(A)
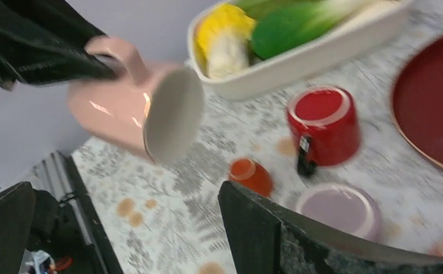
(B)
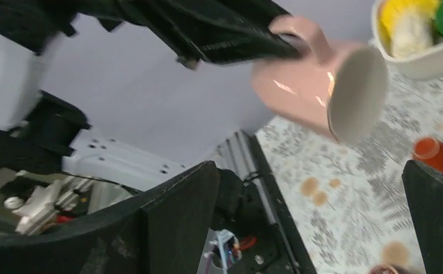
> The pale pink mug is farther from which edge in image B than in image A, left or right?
left
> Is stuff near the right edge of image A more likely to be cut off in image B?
yes
